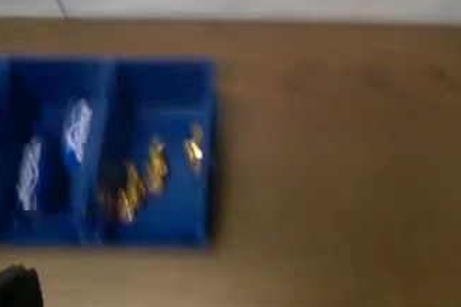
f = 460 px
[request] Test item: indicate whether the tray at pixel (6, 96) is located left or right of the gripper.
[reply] Left, judging by the image.
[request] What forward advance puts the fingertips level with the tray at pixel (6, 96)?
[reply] 30.1 cm or so.
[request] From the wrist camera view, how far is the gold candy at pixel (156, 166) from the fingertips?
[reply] Approximately 36.8 cm.
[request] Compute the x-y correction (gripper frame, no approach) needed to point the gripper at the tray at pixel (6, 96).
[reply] The gripper should go 23.4 cm left and 9.4 cm down.
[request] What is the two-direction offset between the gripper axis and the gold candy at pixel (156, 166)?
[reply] Go 10.7 cm left and 17.2 cm down.
